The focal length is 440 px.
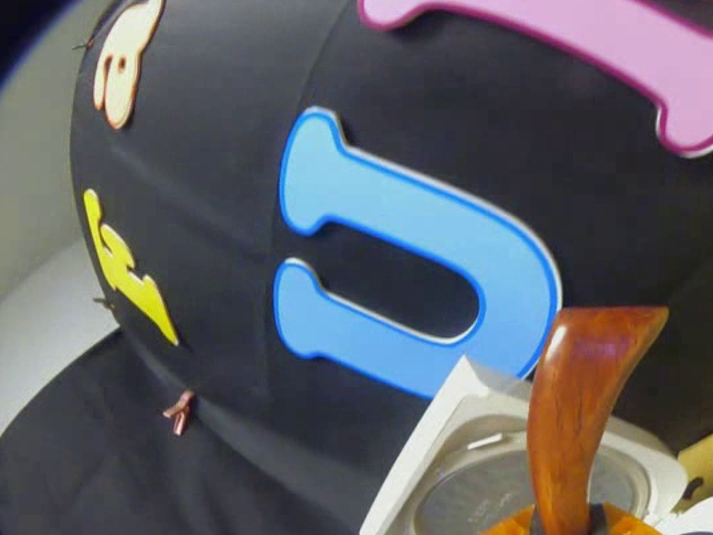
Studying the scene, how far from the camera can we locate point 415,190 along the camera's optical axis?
0.34 m

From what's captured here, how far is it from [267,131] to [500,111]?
0.708ft

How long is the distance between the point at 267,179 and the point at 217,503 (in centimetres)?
43.0

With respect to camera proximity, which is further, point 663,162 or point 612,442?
point 663,162

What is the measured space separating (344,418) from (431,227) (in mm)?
377

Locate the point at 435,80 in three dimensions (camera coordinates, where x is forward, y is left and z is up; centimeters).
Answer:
(28.5, -4.2, 15.5)

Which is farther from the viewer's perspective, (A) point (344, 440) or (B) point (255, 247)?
(A) point (344, 440)

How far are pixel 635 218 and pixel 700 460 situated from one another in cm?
50.6

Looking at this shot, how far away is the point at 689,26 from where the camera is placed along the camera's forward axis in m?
0.17

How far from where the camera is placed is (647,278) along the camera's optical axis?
28.8 centimetres

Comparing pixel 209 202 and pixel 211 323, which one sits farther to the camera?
pixel 211 323

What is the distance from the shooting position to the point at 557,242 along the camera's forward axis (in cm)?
30.5

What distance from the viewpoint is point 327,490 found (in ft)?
2.23

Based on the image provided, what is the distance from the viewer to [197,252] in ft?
1.76

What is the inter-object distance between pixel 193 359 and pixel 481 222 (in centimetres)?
58.8

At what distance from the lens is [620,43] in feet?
0.67

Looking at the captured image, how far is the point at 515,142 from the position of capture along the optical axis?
0.28 meters

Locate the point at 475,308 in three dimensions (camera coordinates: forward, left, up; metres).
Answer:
(0.374, -0.108, -0.043)

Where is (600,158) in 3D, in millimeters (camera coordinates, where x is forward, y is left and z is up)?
(255, -162, 94)

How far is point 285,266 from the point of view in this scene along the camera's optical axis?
45.6cm

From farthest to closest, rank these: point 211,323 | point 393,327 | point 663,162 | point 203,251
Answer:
point 211,323 → point 203,251 → point 393,327 → point 663,162

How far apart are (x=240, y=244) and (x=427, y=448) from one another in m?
0.34

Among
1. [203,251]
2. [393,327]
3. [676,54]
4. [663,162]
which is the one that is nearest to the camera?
[676,54]
